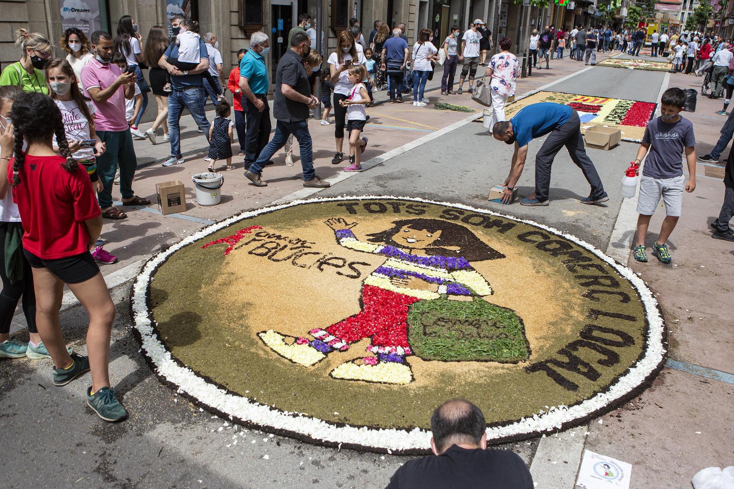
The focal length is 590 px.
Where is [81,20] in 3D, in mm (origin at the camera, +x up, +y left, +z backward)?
(4441, 5649, -11741)

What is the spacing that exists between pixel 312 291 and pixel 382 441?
199 centimetres

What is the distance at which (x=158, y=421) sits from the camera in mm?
3582

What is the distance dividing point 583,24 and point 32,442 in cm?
7866

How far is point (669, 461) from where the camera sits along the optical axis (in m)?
3.35

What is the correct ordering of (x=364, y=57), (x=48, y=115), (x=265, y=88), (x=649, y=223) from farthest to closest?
(x=364, y=57) → (x=265, y=88) → (x=649, y=223) → (x=48, y=115)

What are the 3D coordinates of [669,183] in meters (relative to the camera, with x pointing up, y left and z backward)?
(0.63, -3.11, -6.00)

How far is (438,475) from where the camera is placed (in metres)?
2.25

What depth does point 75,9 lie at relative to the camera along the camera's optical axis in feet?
38.1

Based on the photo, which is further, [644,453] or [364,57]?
[364,57]

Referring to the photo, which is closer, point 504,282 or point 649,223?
point 504,282

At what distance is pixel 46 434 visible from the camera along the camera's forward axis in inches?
136

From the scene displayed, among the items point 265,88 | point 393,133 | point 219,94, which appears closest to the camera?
point 265,88

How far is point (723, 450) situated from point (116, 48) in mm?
11025

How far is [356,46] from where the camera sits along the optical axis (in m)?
12.9

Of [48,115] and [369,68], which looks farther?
[369,68]

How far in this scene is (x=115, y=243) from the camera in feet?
20.3

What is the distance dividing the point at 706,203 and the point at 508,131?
347cm

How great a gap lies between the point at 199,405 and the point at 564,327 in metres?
2.85

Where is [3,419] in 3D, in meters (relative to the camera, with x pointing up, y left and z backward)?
(-1.03, 2.15, -3.56)

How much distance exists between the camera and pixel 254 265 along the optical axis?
5.68 m

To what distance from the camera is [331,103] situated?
15.2 metres

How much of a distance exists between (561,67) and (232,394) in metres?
32.7
